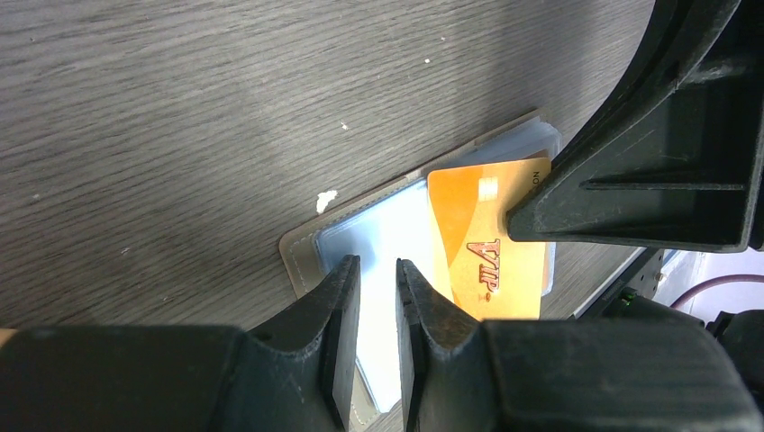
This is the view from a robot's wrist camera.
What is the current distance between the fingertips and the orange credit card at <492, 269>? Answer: 63mm
